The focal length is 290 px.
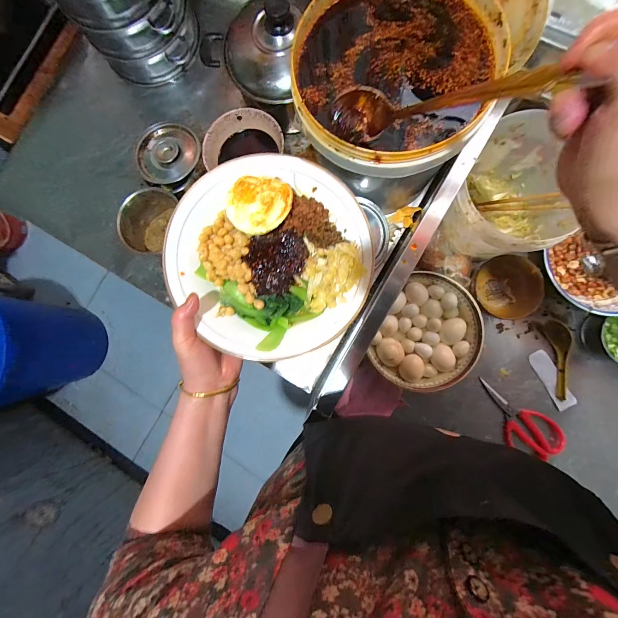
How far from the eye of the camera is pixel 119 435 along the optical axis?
134.2 cm

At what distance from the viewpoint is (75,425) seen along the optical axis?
1289mm

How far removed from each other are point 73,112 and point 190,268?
0.563 metres

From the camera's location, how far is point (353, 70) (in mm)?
359

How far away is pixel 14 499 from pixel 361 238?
1393mm

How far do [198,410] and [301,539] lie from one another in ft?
0.555

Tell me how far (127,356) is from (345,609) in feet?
5.143

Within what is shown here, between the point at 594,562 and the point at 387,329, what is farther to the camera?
the point at 387,329

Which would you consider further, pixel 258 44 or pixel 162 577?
pixel 258 44

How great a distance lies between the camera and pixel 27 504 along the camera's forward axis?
0.937m

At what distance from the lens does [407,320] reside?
541 mm

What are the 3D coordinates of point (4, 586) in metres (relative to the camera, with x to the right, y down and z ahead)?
(-0.782, 0.714, 0.754)

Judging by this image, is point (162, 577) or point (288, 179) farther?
point (288, 179)

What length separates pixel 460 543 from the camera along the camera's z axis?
19.7 centimetres

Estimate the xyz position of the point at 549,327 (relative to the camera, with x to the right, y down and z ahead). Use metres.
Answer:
(0.465, 0.035, 0.568)

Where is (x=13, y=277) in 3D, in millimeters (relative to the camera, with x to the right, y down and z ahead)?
(-1299, -139, 1291)

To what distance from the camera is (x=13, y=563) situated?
0.805m

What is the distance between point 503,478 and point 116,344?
157.7cm

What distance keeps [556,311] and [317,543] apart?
0.651 m

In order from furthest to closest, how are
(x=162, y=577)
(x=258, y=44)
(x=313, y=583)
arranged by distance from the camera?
(x=258, y=44) > (x=162, y=577) > (x=313, y=583)

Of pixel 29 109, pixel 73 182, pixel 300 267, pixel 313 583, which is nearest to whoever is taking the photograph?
pixel 313 583

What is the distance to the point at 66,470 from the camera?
114.3cm

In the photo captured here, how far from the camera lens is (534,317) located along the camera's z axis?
23.02 inches
